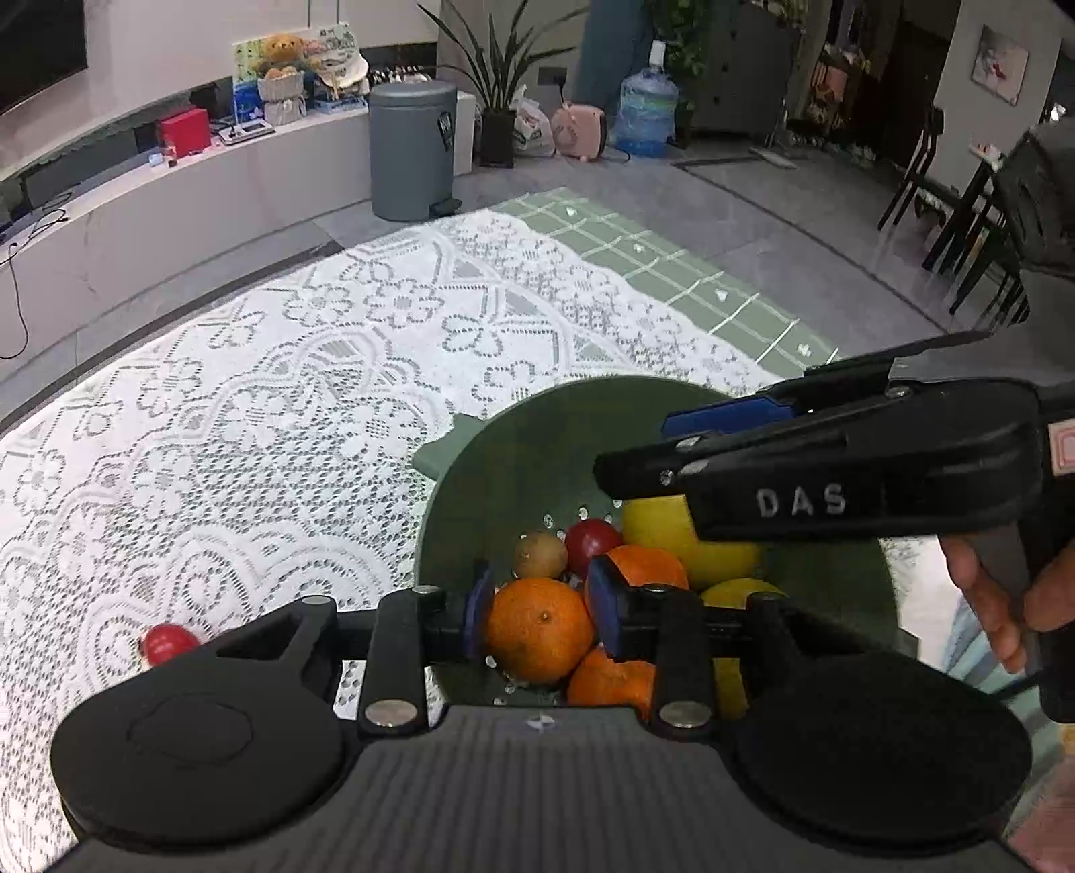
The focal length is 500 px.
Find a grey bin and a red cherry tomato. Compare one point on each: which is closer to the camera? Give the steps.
Grey bin: at (412, 116), depth ≈ 108.0 cm
Red cherry tomato: at (591, 538), depth ≈ 23.7 cm
Comparison: 23.7 < 108.0
Answer: red cherry tomato
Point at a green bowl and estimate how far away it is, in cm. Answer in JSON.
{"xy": [512, 474], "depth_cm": 22.4}
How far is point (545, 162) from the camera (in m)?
1.767
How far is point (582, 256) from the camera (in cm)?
46.5
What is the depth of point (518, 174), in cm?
165.7
